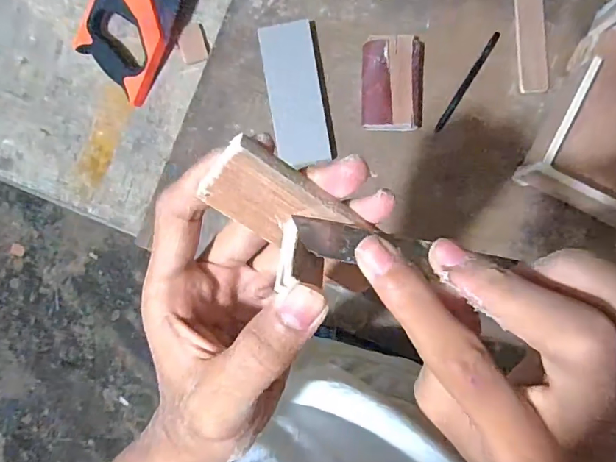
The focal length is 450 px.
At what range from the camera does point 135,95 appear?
608 millimetres

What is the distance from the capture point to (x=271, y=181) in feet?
0.533

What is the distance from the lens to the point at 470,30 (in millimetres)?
549

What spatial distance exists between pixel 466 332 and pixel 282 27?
1.580 ft

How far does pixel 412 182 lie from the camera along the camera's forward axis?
55.1 cm

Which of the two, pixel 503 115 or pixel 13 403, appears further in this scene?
pixel 13 403

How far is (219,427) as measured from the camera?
0.544ft

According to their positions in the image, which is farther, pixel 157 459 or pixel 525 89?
pixel 525 89

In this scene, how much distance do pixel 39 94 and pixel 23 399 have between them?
4.456 ft

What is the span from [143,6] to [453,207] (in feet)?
1.532

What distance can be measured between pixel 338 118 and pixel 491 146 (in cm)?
18.5

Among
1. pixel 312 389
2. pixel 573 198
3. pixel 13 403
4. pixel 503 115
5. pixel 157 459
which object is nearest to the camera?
pixel 157 459

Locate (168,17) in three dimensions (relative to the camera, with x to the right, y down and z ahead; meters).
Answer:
(-0.182, -0.278, 0.588)

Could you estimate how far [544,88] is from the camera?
1.760ft

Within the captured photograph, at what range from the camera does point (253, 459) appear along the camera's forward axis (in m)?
0.342

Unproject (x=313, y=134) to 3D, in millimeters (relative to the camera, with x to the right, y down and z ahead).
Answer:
(6, -117, 545)

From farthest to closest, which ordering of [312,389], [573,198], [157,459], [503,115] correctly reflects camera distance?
[503,115], [573,198], [312,389], [157,459]

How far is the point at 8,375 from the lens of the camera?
1542mm

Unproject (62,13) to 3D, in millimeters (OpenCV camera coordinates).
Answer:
(-344, -305, 635)

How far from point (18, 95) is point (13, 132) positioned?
0.054 m

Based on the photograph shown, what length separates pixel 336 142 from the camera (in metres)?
0.552

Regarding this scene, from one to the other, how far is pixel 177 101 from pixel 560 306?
1.943ft

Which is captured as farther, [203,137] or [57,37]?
[57,37]
